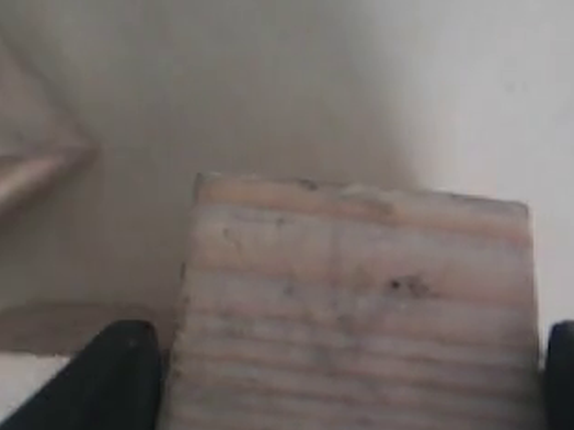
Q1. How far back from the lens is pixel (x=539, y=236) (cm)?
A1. 17.7 cm

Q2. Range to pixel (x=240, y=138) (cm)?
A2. 18.4 cm

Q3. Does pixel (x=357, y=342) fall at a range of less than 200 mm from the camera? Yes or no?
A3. Yes

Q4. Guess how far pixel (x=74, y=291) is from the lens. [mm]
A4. 191 mm

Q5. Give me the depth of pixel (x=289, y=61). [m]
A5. 0.181 m

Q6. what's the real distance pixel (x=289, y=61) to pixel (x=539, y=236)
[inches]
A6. 2.4 in

